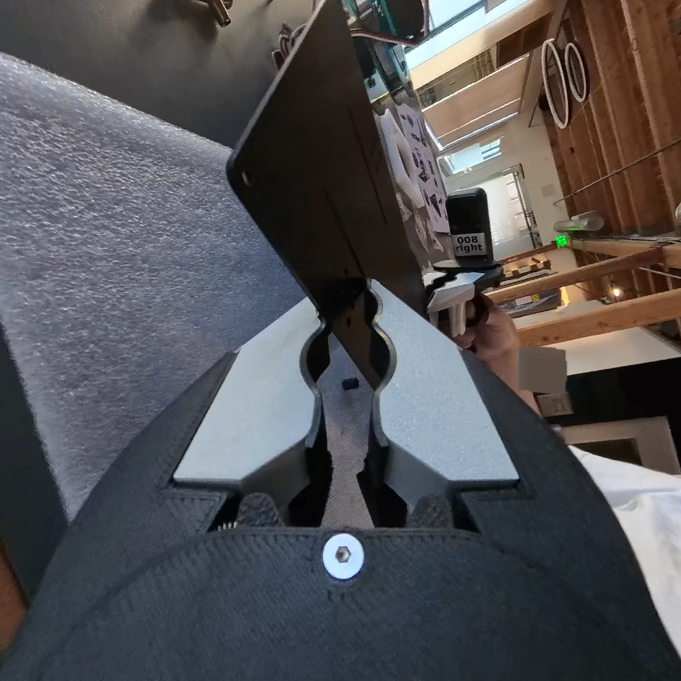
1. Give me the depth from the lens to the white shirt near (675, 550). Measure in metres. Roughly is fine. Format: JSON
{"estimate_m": 0.25}
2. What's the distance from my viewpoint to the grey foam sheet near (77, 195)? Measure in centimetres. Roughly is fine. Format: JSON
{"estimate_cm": 10}
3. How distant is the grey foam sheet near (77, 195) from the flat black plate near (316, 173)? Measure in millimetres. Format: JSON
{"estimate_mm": 69}
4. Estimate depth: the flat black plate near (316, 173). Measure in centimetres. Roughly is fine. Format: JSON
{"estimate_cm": 11}
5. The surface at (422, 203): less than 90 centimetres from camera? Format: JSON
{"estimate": true}
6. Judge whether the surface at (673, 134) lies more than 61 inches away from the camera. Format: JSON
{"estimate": true}
